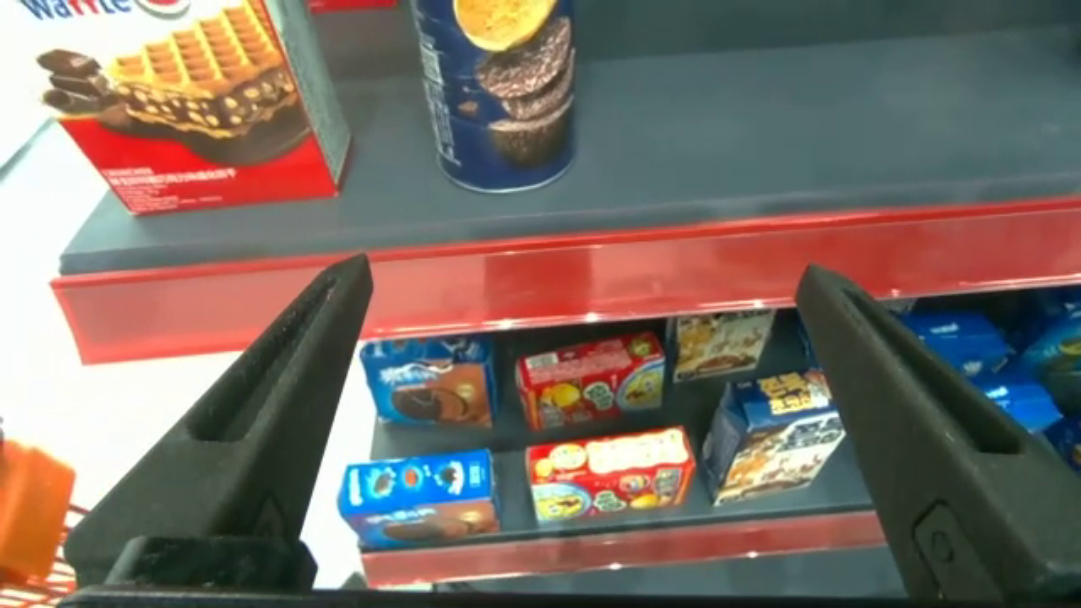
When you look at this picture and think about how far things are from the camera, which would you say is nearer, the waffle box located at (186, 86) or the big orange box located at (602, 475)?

the waffle box

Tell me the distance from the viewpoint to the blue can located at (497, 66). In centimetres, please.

19.9 cm

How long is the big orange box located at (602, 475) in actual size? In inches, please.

5.6 in

